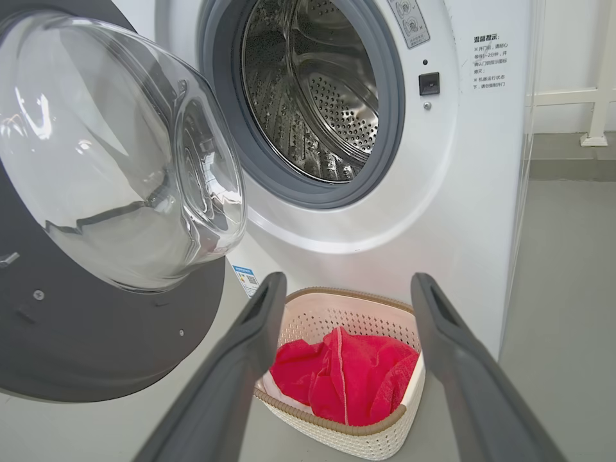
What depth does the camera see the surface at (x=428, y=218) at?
42.0 cm
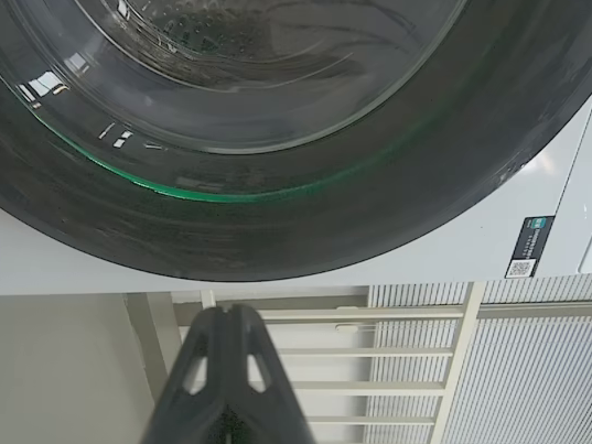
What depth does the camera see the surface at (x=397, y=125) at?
42.4 cm
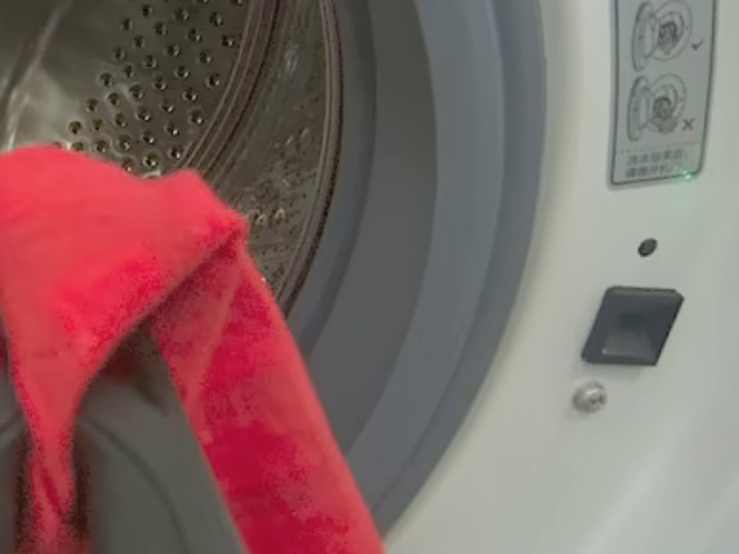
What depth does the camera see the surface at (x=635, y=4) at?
23.2 cm
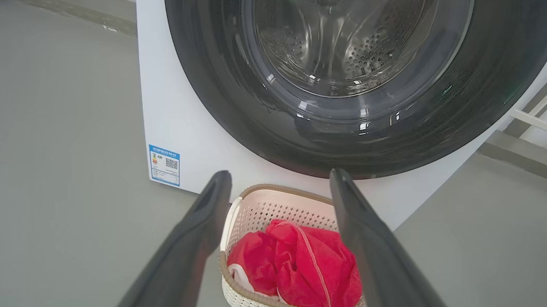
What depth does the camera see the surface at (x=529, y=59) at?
28.8 cm
